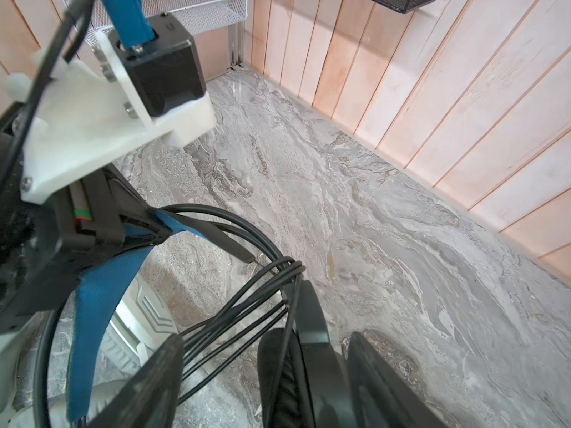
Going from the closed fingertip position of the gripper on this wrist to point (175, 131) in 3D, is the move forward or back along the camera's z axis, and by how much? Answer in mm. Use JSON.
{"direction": "forward", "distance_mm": 21}

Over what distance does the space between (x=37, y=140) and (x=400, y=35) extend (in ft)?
1.822

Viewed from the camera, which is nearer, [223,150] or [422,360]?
[422,360]

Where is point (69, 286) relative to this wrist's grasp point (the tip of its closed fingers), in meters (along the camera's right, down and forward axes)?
(-0.088, -0.018, 0.006)

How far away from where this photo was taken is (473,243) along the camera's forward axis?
472 mm

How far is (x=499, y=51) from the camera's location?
0.393m

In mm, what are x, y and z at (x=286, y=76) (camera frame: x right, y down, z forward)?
(-2, -356, 658)

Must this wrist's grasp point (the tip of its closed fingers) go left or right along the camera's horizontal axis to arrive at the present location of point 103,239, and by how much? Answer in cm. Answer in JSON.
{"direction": "left", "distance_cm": 7.2}

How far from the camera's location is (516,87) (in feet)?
1.323

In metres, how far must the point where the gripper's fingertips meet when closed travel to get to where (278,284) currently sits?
0.060

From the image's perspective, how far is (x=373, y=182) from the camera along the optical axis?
0.513m

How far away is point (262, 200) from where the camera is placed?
1.455 ft

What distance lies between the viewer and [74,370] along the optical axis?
0.448 feet

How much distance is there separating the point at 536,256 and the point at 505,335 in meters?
0.209

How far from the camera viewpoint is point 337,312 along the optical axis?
363mm

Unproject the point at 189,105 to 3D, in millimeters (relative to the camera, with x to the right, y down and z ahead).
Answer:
(-48, -51, 114)

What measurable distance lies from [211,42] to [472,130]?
643 millimetres

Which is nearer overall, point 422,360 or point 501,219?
point 422,360

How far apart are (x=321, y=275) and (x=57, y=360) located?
36.6cm

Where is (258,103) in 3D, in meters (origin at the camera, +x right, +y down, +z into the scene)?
(-0.072, -0.263, 0.596)

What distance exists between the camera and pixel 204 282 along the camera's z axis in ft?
1.151

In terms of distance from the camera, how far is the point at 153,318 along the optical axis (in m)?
0.252

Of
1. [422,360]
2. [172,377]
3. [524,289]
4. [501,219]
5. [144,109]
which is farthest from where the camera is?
[501,219]

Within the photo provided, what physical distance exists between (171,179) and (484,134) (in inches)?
22.55

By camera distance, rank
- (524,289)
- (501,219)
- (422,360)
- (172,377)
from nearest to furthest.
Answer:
(172,377)
(422,360)
(524,289)
(501,219)

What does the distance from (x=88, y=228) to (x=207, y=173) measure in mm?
376

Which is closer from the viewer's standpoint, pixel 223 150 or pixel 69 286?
pixel 69 286
